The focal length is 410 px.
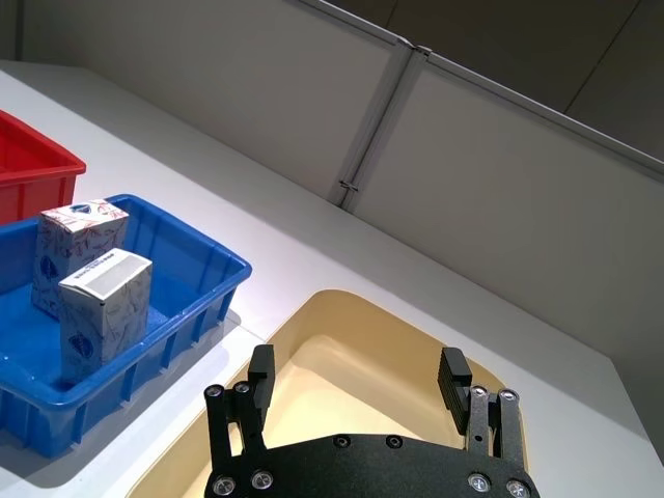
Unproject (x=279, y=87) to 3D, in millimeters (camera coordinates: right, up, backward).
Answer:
(-111, 354, -888)

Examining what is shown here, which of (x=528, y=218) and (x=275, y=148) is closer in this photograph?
(x=528, y=218)

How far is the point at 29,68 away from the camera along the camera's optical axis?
0.874 meters

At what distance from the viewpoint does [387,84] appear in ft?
2.677

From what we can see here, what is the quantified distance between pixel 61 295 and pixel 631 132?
8.007ft

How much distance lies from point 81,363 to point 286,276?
322 millimetres

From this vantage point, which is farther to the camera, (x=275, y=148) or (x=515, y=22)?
(x=515, y=22)

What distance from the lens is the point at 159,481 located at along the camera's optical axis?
24.0cm

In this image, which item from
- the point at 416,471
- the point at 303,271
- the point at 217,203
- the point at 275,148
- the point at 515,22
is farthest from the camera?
the point at 515,22

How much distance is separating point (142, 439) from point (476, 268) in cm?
72.8

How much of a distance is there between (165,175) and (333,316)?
0.430 metres

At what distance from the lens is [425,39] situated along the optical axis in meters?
2.177

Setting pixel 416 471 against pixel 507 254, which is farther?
pixel 507 254

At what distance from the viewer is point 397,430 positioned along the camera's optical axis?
0.430 metres

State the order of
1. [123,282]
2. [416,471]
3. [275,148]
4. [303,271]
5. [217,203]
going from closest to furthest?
1. [416,471]
2. [123,282]
3. [303,271]
4. [217,203]
5. [275,148]

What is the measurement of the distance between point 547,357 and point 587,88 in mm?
1838

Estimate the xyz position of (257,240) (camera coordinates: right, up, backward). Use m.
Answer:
(-0.117, 0.016, -0.660)

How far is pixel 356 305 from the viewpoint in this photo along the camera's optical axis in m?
0.473

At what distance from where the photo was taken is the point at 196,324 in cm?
40.3

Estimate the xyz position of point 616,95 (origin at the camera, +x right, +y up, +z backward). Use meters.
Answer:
(1.384, 0.745, -1.957)

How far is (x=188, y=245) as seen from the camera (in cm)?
46.2

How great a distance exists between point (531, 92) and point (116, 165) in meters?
2.092

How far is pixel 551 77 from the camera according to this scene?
6.675ft
